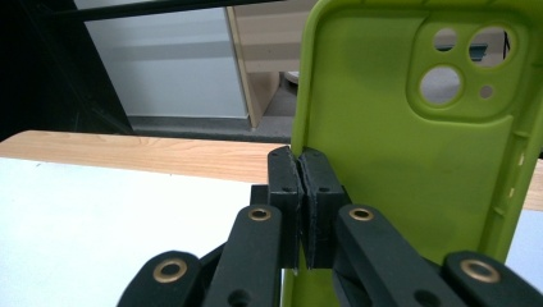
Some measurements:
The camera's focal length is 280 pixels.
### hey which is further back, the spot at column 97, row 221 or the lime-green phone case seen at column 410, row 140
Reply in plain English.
My answer is the spot at column 97, row 221.

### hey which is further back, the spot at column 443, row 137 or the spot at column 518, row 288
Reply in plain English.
My answer is the spot at column 443, row 137.

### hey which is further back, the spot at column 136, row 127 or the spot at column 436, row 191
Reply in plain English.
My answer is the spot at column 136, row 127.

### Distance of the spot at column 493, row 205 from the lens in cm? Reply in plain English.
The camera is 10.5cm from the spot at column 493, row 205.

